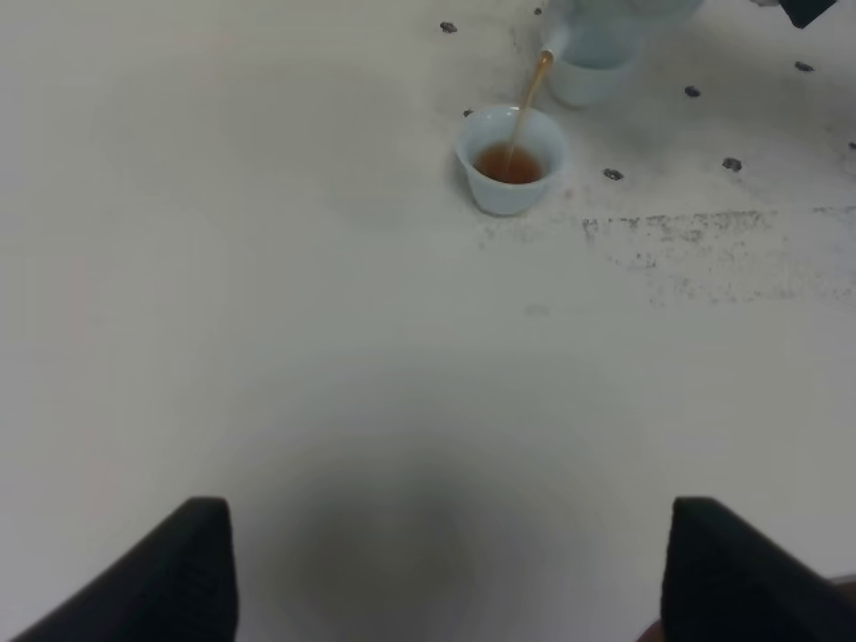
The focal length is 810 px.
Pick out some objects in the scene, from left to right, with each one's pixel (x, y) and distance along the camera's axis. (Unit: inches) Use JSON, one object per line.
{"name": "white cup", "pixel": [541, 137], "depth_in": 16.2}
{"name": "white cup", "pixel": [573, 84], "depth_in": 17.9}

